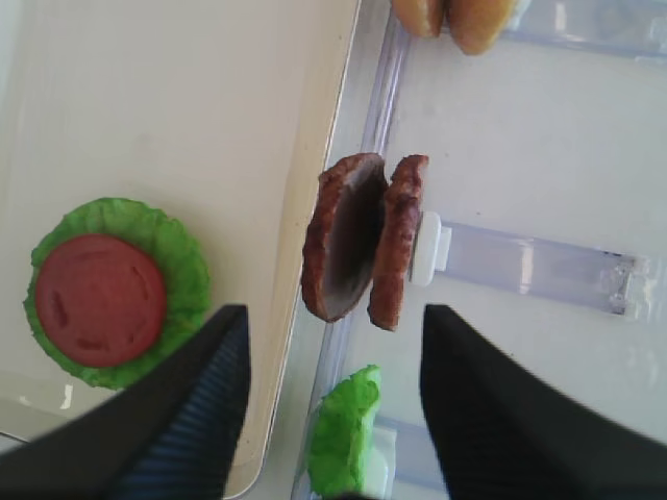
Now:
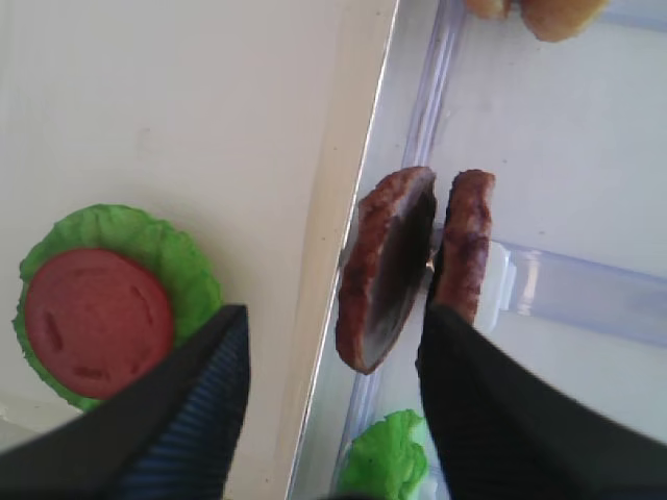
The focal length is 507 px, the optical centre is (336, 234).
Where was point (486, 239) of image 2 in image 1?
[416, 199]
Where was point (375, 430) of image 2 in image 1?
[342, 388]
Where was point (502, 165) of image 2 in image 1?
[443, 158]
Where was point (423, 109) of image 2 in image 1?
[378, 115]
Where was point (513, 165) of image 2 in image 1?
[453, 158]
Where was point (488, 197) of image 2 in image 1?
[421, 171]
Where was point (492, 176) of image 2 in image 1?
[426, 157]
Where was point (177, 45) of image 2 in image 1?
[172, 65]
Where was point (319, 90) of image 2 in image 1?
[291, 100]
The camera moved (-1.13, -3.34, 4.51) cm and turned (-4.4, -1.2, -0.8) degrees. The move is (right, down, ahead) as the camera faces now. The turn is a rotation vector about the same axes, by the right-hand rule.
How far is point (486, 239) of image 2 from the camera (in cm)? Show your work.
In image 1: (416, 199)
Lens distortion: small
Corrected for the turn = (416, 199) rotated by (4.4, 1.2, 0.8) degrees = (428, 161)
Parallax in y = 161 - 239 = -78 px
Pixels from centre = 161 - 234 = -73 px
Depth = (focal length * move down - pixels from centre * move ahead) / parallax = (507 * (-3.34) - (-73) * 4.51) / (-78) = (-1693.38 - (-329.23)) / (-78) = -1364.15 / (-78) = 17.5 cm
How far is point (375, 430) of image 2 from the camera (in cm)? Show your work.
In image 1: (342, 388)
Lens distortion: small
Corrected for the turn = (342, 388) rotated by (4.4, 1.2, 0.8) degrees = (351, 347)
Parallax in y = 347 - 430 = -83 px
Pixels from centre = 347 - 234 = 113 px
Depth = (focal length * move down - pixels from centre * move ahead) / parallax = (507 * (-3.34) - 113 * 4.51) / (-83) = (-1693.38 - 509.63) / (-83) = -2203.01 / (-83) = 26.5 cm
